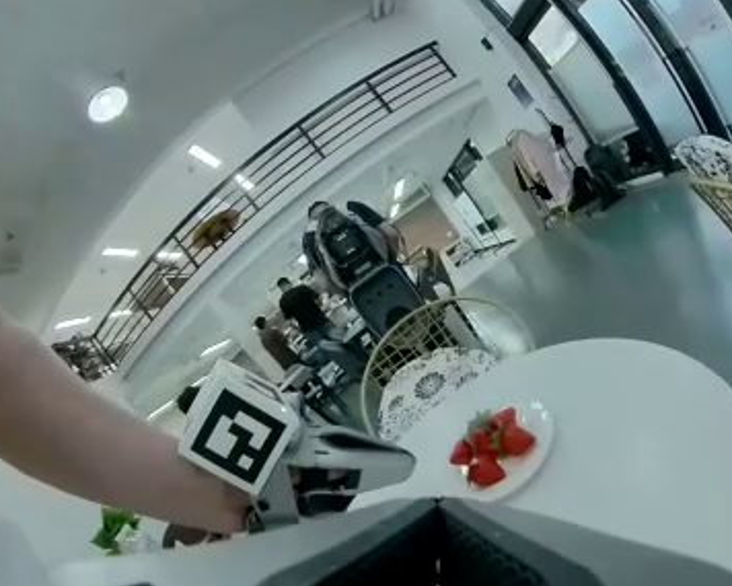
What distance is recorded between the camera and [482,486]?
0.25m

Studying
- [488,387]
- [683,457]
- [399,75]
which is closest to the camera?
[683,457]

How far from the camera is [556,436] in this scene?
241 millimetres

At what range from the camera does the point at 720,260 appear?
1064 mm

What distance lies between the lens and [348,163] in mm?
4637

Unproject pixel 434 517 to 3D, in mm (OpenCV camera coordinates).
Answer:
(19, 71, 81)

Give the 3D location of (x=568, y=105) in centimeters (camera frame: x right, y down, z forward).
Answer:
(246.2, -260.4, 333.5)

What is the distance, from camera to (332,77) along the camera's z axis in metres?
4.65

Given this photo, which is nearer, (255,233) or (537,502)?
(537,502)

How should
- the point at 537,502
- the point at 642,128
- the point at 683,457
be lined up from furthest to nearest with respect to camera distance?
the point at 642,128
the point at 537,502
the point at 683,457

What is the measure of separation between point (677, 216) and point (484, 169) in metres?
3.41

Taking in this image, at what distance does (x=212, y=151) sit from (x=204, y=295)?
2.22 meters

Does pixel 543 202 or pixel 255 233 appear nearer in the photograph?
pixel 543 202

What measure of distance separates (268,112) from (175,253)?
262.8cm

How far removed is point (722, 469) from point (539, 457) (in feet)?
0.51

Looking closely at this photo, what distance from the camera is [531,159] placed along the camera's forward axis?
12.164 ft

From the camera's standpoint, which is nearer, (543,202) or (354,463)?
(354,463)

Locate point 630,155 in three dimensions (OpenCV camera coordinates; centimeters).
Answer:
(305.9, -186.9, 287.6)

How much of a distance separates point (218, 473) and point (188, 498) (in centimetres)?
3.9

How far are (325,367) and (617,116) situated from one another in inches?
181.14

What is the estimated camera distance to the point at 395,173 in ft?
16.66

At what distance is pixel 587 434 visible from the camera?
0.21 m

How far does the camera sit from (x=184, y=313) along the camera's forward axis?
15.989 feet
